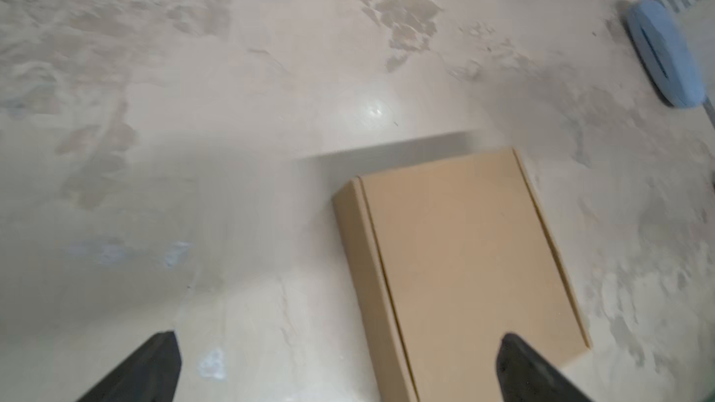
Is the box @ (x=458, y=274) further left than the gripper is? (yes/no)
no
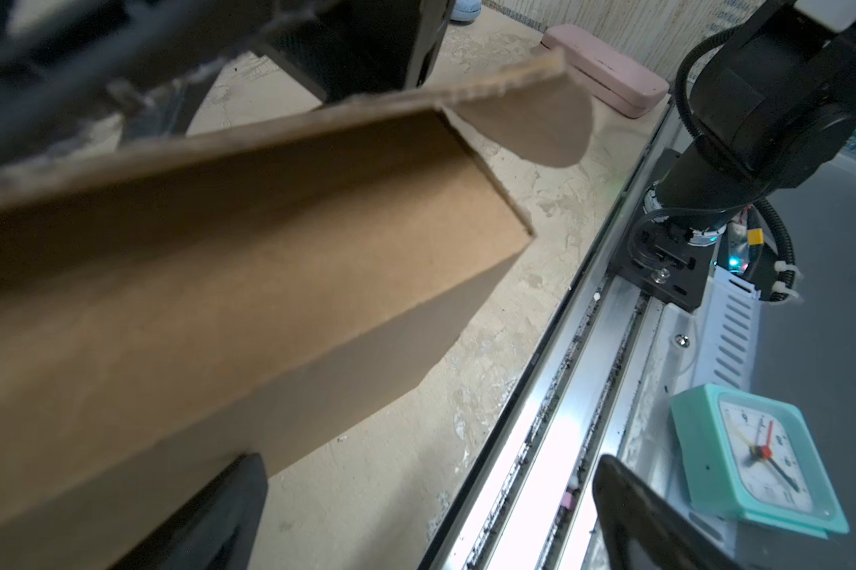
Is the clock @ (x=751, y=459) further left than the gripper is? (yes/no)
no
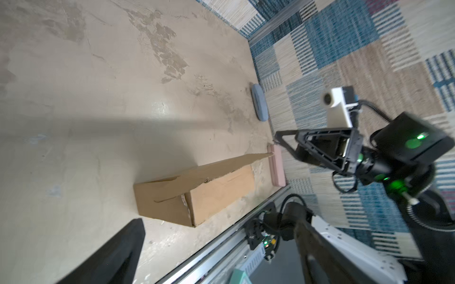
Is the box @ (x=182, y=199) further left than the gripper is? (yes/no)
yes
